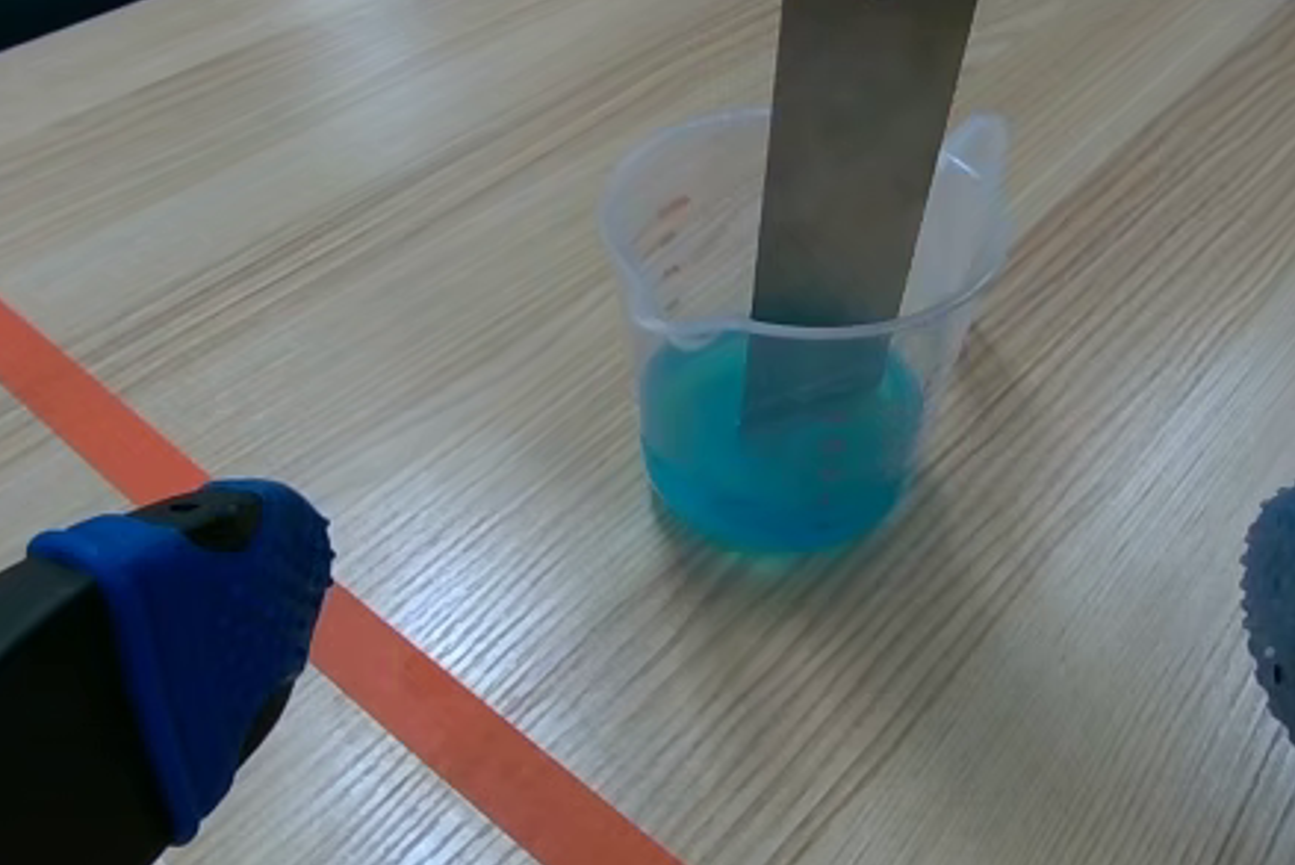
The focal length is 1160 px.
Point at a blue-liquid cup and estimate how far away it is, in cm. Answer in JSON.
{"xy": [809, 473], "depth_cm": 28.5}
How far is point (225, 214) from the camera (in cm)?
42.2
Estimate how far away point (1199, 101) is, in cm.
47.9
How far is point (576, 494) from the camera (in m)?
0.33
